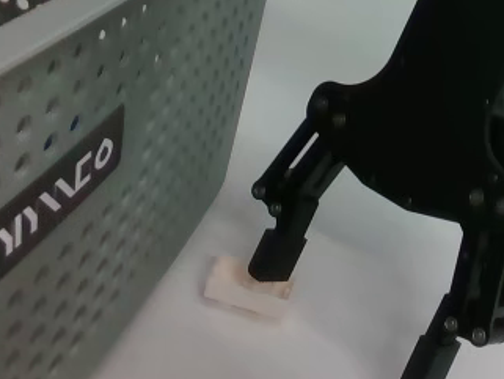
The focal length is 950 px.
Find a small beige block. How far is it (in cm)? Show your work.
Pixel: (239, 287)
Edge pixels: (207, 274), (288, 302)
Size in the image = √((288 − 207)² + (302 − 274)²) = 86 px
Physical size ≈ 3.1 cm
Depth = focal length × physical size ÷ size in the image = 950 × 3.1 ÷ 86 = 34.2 cm
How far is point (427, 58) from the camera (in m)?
0.297
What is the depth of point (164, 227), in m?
0.325
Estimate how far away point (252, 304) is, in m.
0.351
